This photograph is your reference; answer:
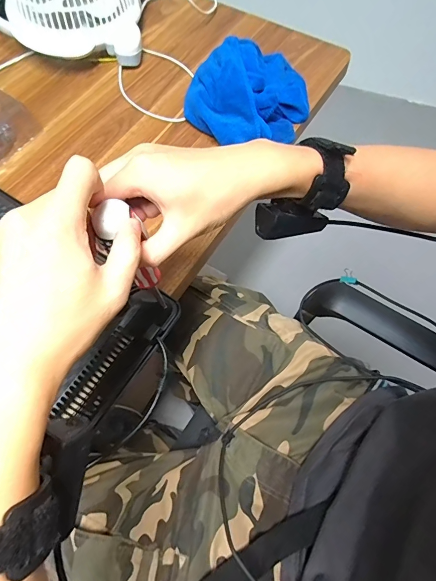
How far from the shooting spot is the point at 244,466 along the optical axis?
1.670 feet

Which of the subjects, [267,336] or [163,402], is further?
[163,402]

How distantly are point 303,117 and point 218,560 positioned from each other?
0.624 metres

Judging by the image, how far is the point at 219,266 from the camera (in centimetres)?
120.3

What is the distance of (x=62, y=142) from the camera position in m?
0.550

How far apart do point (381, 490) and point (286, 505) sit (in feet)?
0.429

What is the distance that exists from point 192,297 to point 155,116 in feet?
1.017

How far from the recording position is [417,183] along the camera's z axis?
30.5cm

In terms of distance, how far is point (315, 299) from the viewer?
1.771ft

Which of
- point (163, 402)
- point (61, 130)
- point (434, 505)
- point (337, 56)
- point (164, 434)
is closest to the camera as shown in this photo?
point (434, 505)

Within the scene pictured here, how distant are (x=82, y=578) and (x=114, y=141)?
599 millimetres

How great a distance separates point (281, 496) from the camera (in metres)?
0.484

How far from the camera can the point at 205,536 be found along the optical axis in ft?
1.591

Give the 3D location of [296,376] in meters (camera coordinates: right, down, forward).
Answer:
(0.119, 0.128, 0.552)

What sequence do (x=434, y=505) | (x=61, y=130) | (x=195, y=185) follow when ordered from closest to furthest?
(x=195, y=185), (x=434, y=505), (x=61, y=130)

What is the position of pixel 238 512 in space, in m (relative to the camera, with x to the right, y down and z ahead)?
(0.027, 0.289, 0.497)

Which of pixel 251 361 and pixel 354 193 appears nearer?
pixel 354 193

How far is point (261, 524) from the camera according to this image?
47.3cm

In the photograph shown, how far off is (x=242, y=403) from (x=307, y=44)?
25.49 inches

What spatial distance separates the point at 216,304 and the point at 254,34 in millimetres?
522

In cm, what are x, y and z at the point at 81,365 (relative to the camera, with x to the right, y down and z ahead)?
(-13.6, 7.4, 37.1)

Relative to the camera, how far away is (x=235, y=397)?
579 mm

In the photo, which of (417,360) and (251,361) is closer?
(417,360)
